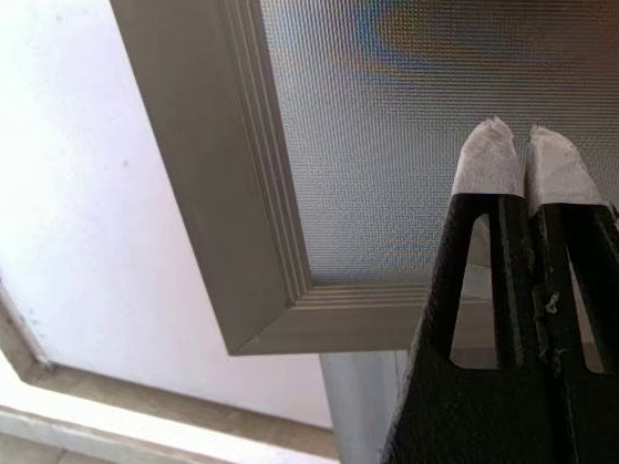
Of the two, the surface at 27,423 and the surface at 144,378, which is closest to the camera? Return JSON. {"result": "surface at 144,378"}
depth of the surface at 173,457
Use centimetres. Return JSON. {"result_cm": 127.5}
The surface at 133,357: less than 60 cm from camera? Return JSON. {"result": false}
